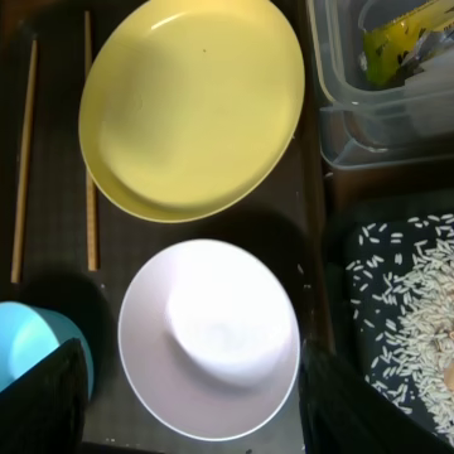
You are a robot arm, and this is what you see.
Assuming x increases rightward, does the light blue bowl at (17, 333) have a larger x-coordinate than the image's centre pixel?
no
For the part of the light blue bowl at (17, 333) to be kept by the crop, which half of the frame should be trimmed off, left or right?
right
